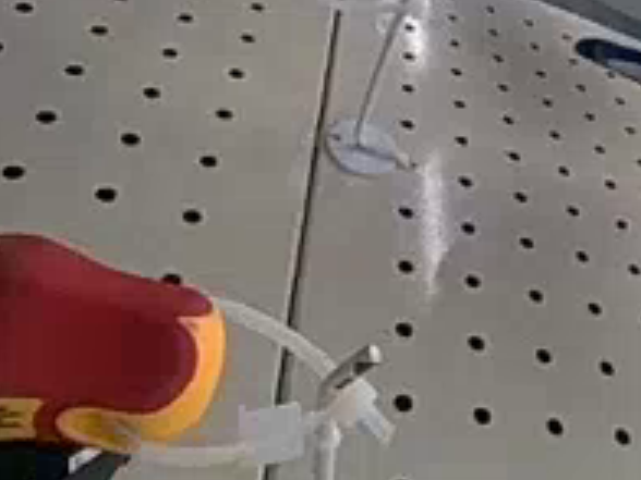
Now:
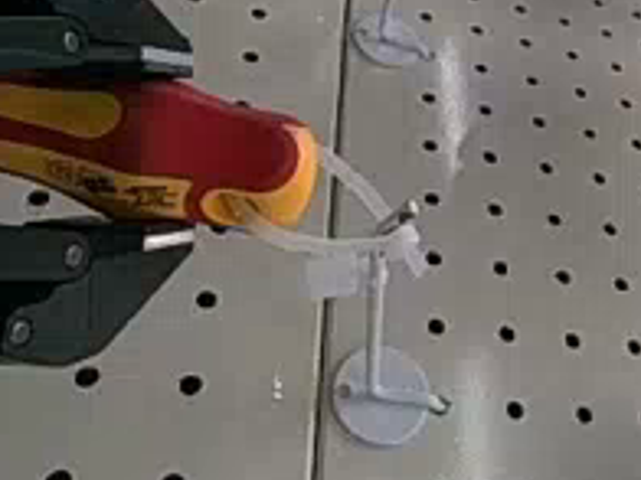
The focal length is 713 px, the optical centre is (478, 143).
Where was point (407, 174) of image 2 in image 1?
[377, 299]
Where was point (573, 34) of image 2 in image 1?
[564, 148]
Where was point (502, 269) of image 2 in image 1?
[483, 417]
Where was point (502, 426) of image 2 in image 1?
out of view
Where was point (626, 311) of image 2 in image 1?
[628, 472]
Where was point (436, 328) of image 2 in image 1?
out of view
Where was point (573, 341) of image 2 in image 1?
out of view
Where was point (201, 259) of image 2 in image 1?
hidden
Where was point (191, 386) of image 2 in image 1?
out of view
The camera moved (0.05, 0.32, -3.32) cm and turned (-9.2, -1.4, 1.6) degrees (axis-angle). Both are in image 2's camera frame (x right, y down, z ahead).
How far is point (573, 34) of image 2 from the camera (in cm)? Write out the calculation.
Match in image 1: (564, 148)
Lens distortion: small
Without the rotation = (564, 148) rotated by (9.2, 1.4, -1.6) degrees = (581, 30)
Disparity in x = 581 - 573 = 8 px, too small to triangulate
Estimated depth ≈ 42.6 cm
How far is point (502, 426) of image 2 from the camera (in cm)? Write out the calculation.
Match in image 1: out of view, so can't triangulate
Estimated depth ≈ 25.2 cm
